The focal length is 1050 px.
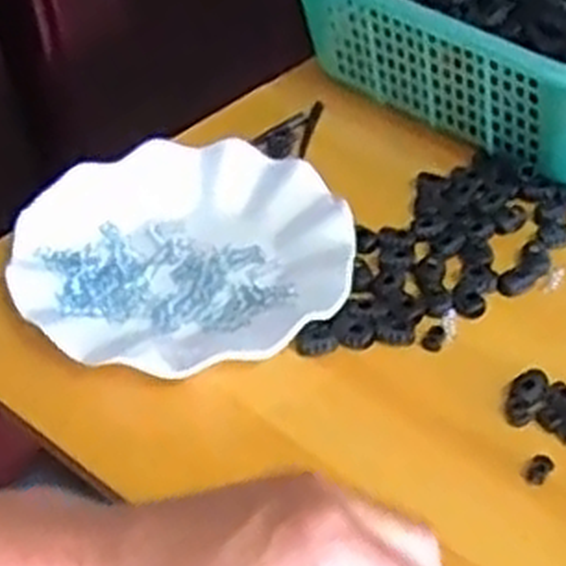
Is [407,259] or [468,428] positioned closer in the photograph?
[468,428]

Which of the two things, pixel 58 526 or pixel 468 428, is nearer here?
pixel 58 526

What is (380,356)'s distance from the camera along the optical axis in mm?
557

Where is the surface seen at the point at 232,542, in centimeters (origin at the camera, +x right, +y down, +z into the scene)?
(-1.6, 8.5, 34.5)

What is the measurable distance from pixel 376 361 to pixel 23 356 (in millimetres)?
189

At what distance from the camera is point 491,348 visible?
0.551 meters

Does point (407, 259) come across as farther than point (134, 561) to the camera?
Yes

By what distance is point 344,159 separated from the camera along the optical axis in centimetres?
68.6

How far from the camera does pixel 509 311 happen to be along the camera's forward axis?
22.49 inches

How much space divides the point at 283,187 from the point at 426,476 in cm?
20.8

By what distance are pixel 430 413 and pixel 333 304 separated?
0.077m

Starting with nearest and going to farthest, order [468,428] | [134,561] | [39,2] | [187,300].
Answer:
1. [134,561]
2. [468,428]
3. [187,300]
4. [39,2]

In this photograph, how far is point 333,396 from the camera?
55.1 cm

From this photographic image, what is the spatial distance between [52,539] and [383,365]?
0.241 meters

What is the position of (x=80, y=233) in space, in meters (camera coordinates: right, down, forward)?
(-0.114, -0.027, 0.618)

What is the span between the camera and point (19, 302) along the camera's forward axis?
0.571m

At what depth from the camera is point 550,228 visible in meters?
0.620

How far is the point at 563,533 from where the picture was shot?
474 millimetres

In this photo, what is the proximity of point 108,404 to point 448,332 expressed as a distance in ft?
0.605

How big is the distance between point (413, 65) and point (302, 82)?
0.350 ft

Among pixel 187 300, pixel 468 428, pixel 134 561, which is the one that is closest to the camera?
pixel 134 561

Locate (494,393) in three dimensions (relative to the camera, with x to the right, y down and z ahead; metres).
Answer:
(0.108, 0.056, 0.529)

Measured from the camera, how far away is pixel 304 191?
0.629 meters
